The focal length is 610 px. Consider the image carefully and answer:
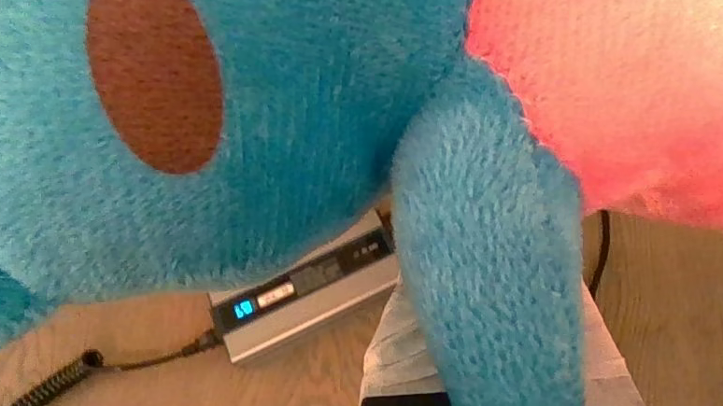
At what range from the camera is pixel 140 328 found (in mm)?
748

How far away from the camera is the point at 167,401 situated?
706mm

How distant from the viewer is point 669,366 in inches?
24.16

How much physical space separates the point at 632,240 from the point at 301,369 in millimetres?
409

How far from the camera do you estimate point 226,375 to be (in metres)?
0.70

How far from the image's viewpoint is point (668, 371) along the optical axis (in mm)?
612

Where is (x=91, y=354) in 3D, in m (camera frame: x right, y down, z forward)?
(-0.306, 0.173, 0.717)

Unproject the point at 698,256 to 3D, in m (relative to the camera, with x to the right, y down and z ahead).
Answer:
(0.384, 0.061, 0.651)

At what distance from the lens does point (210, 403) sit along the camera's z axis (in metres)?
0.69

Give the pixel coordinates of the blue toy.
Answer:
(270, 77)

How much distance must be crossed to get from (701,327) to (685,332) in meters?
0.02

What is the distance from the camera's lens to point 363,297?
0.66 meters

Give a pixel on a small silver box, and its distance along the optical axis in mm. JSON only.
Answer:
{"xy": [307, 295], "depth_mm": 672}

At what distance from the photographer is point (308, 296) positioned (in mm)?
672
